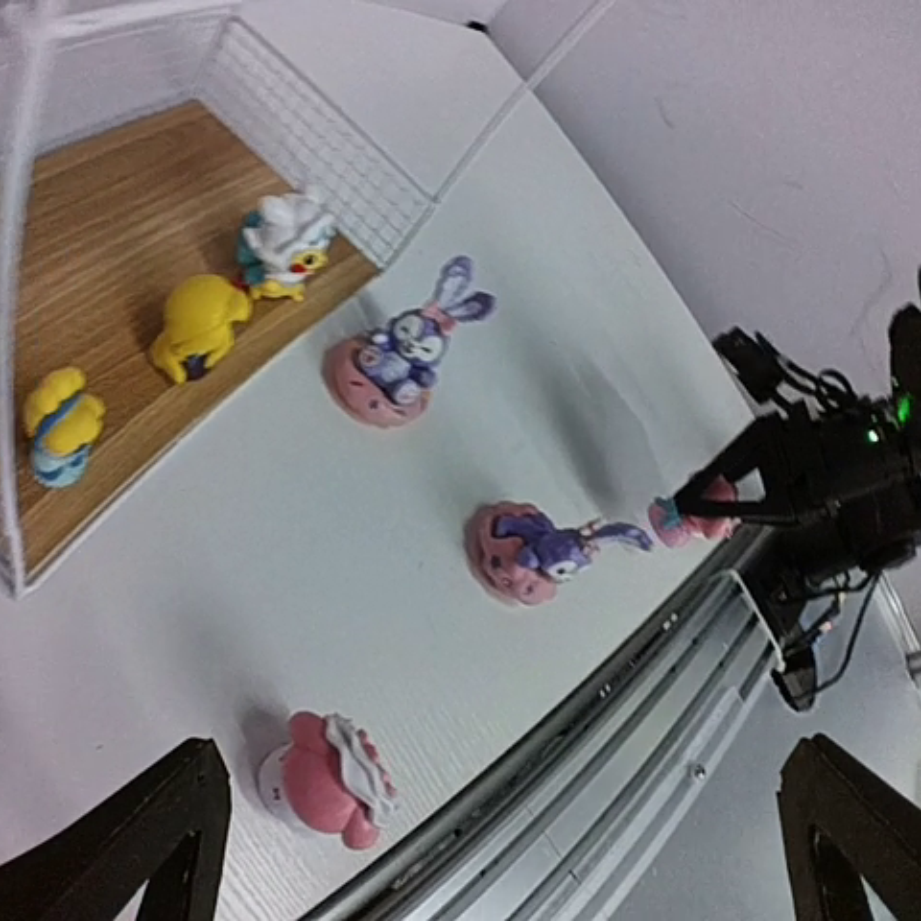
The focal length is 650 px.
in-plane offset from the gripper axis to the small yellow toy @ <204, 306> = left by 13.2 cm and up by 3.4 cm
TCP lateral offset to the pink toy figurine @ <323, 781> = left by 6.8 cm
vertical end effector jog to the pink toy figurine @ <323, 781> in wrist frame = down by 11.3 cm
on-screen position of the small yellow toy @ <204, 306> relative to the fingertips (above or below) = above
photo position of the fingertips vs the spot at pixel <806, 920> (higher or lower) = higher
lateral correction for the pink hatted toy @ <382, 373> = left
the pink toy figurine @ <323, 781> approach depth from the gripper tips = 7.9 cm
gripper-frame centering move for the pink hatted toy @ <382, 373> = left by 7.0 cm and down by 2.7 cm
